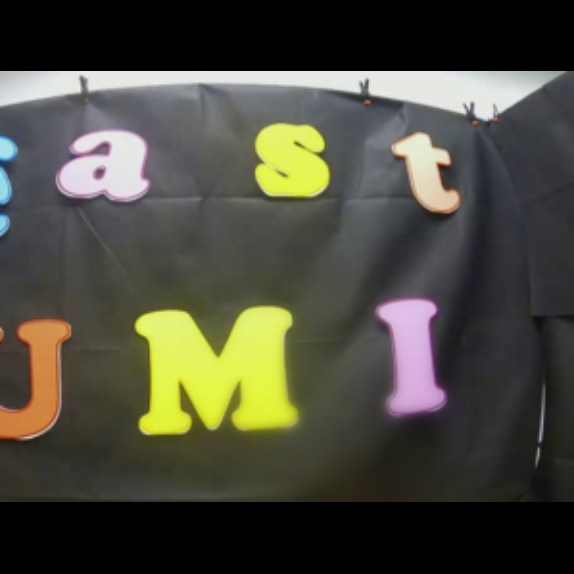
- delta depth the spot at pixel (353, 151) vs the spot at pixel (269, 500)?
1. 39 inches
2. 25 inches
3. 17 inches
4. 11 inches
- 4. 11 inches
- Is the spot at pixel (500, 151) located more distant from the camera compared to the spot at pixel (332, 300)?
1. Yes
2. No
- 1. Yes
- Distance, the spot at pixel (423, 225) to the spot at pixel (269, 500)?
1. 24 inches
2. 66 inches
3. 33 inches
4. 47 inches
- 3. 33 inches
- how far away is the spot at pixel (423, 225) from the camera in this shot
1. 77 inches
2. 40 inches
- 2. 40 inches
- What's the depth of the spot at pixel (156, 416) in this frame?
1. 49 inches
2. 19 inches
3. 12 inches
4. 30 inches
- 4. 30 inches
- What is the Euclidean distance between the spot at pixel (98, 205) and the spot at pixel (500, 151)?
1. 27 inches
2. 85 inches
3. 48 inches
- 3. 48 inches
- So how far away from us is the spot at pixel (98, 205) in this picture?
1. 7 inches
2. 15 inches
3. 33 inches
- 3. 33 inches
